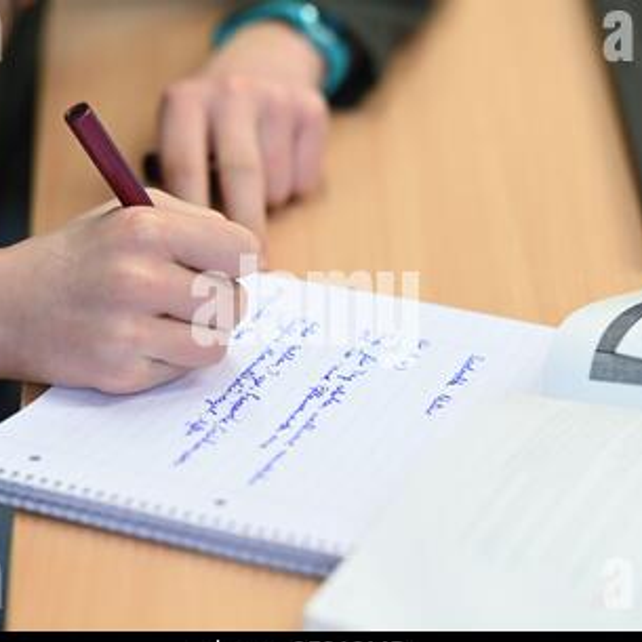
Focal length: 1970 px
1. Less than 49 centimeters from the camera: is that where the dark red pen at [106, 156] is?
no
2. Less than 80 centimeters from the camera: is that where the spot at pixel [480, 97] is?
no
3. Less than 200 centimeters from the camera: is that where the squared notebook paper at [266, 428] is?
yes
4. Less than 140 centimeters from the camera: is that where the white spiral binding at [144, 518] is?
yes
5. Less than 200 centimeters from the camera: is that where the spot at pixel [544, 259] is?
yes
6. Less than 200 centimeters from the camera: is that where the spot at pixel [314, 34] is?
yes
